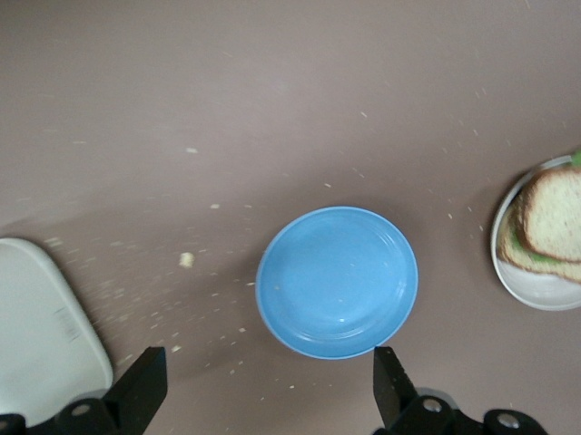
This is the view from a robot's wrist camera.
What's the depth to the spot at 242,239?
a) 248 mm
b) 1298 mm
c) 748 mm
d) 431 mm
d) 431 mm

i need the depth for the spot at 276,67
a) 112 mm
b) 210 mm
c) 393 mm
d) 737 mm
c) 393 mm

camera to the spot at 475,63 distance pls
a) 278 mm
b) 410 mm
b) 410 mm

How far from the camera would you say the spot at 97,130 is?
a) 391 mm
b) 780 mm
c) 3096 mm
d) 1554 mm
a) 391 mm

